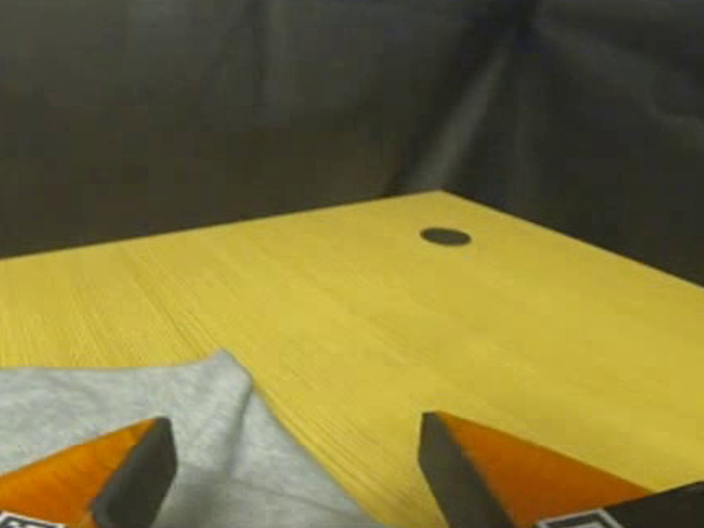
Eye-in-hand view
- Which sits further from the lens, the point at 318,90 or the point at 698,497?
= point at 318,90
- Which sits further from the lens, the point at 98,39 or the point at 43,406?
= point at 98,39
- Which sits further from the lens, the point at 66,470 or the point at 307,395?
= point at 307,395
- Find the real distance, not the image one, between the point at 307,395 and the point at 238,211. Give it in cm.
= 30.9
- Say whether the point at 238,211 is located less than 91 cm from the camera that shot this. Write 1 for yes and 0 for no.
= 1
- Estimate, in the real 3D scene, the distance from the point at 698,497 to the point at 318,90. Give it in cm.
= 55.5
